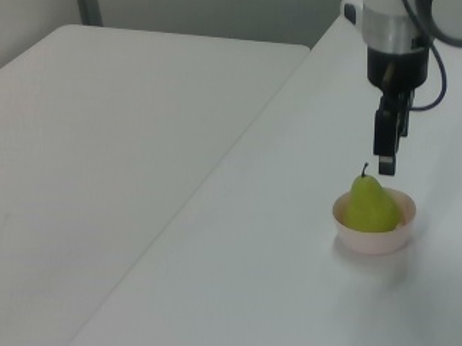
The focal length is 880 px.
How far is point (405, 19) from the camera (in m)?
0.985
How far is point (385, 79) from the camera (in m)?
1.047
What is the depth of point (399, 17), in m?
0.984
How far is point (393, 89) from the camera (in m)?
1.051
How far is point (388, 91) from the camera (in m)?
1.055
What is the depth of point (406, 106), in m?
1.080
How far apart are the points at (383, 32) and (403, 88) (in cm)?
7.9
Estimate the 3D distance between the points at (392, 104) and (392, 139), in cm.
4.5
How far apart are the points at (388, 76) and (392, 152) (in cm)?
9.1
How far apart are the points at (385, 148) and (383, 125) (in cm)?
3.2
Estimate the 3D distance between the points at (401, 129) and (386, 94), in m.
0.050
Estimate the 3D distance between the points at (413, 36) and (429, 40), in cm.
2.7
